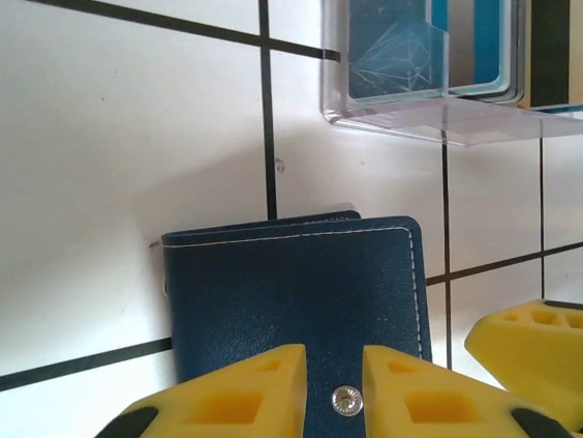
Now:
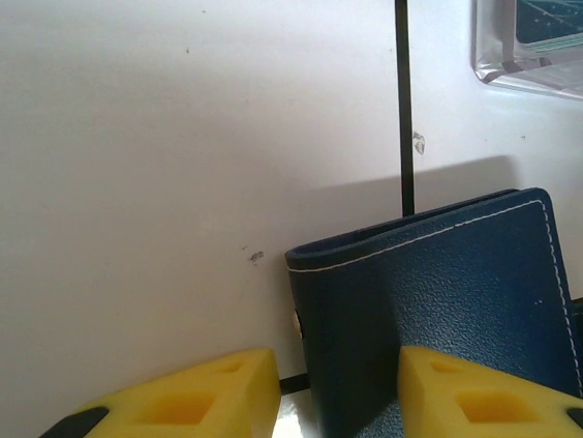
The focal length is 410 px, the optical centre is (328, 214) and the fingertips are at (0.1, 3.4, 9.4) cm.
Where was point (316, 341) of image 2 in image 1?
[183, 305]
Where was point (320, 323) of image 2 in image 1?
[187, 292]
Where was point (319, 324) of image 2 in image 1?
[184, 292]
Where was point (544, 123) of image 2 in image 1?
[379, 153]
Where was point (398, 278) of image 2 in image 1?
[262, 266]
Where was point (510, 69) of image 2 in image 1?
[345, 115]
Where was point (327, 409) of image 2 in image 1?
[183, 368]
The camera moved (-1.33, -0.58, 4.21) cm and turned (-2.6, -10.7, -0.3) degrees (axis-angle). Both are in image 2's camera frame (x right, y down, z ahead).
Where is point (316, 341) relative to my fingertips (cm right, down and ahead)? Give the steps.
Same point in image 1: (183, 305)
Lens distortion: small
Without the rotation = (183, 305) rotated by (2.6, 10.7, 0.3) degrees = (265, 281)
Parallax in y = 281 - 341 = -60 px
Pixels from centre = 281 - 214 = 67 px
Depth = (focal length * move down - pixels from centre * move ahead) / parallax = (410 * (-0.58) - 67 * 4.21) / (-60) = (-237.8 - 282.07) / (-60) = -519.87 / (-60) = 8.7 cm
Right of the camera = (x - centre x) * depth / focal length = (316 - 328) * 8.7 / 410 = -0.3 cm
Down from the camera = (y - centre y) * depth / focal length = (341 - 214) * 8.7 / 410 = 2.7 cm
Offset = (right, down, depth) - fingertips = (-0.3, 2.7, 8.7) - (0.1, 3.4, 9.4) = (-0.4, -0.7, -0.7) cm
Is that point where the fingertips would close? yes
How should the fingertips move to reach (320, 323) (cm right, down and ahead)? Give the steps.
Same point in image 1: (187, 292)
Lens distortion: small
Without the rotation = (187, 292) rotated by (2.6, 10.7, 0.3) degrees = (269, 269)
Parallax in y = 269 - 323 = -54 px
Pixels from centre = 269 - 214 = 55 px
Depth = (focal length * move down - pixels from centre * move ahead) / parallax = (410 * (-0.58) - 55 * 4.21) / (-54) = (-237.8 - 231.55) / (-54) = -469.35 / (-54) = 8.7 cm
Right of the camera = (x - centre x) * depth / focal length = (320 - 328) * 8.7 / 410 = -0.2 cm
Down from the camera = (y - centre y) * depth / focal length = (323 - 214) * 8.7 / 410 = 2.3 cm
Offset = (right, down, depth) - fingertips = (-0.2, 2.3, 8.7) - (0.1, 3.4, 9.4) = (-0.3, -1.1, -0.7) cm
Is that point where the fingertips would close? maybe
